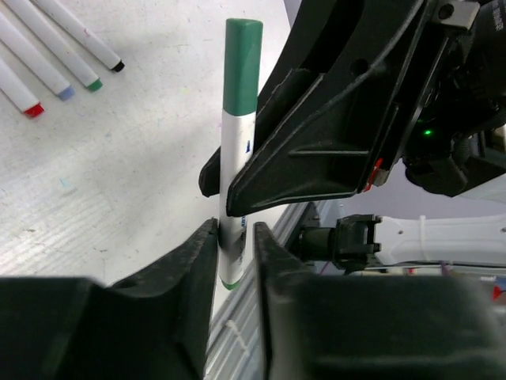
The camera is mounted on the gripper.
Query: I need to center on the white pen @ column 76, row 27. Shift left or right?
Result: left
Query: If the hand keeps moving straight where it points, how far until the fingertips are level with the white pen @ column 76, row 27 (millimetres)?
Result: 165 mm
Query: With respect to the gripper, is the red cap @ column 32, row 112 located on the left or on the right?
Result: left
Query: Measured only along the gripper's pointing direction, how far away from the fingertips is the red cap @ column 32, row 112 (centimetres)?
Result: 9.2 cm
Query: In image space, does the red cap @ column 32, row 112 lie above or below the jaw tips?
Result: above
